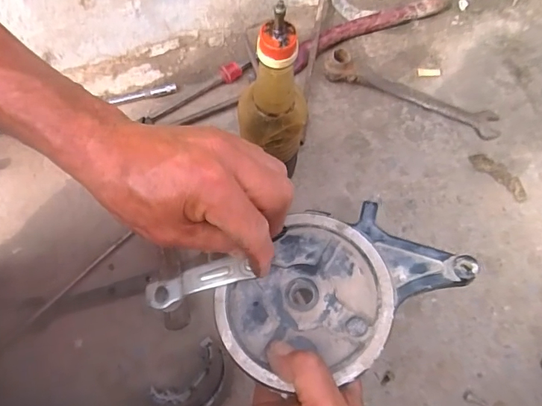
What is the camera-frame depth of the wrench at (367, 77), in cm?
65.0
